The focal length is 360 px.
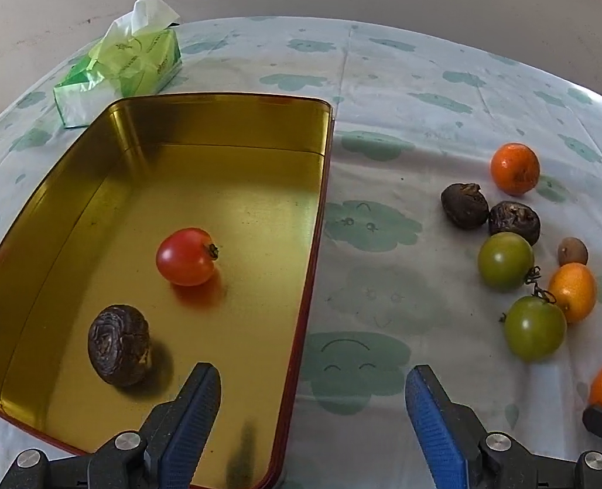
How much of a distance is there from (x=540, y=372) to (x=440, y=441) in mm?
135

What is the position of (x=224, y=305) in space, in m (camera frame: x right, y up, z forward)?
(-0.041, -0.033, 0.190)

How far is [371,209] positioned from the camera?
24.0 centimetres

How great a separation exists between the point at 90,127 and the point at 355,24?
458 millimetres

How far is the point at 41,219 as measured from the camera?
183 mm

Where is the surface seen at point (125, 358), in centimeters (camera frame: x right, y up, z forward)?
(-8.0, -5.0, 14.3)

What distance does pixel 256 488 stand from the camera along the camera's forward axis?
0.095m

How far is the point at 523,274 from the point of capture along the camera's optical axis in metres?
0.179

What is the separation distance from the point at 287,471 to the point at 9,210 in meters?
0.306

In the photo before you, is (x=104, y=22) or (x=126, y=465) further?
(x=104, y=22)

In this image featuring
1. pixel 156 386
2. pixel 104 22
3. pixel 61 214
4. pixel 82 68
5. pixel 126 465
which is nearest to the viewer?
pixel 126 465

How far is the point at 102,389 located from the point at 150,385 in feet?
0.094

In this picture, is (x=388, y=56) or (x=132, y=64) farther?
(x=388, y=56)

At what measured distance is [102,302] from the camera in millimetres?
188

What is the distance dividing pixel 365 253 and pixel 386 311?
0.132 ft

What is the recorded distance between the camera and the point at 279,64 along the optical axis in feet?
1.294

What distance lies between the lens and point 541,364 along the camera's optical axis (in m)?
0.167

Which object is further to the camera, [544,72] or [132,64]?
[544,72]

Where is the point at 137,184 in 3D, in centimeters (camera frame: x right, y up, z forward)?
(-12.3, 4.7, 25.2)

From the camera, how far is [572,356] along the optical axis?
0.553 ft

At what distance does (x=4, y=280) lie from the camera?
0.151 meters

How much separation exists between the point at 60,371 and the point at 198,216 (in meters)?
0.132

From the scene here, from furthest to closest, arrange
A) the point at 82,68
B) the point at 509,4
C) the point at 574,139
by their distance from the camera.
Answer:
the point at 509,4
the point at 574,139
the point at 82,68
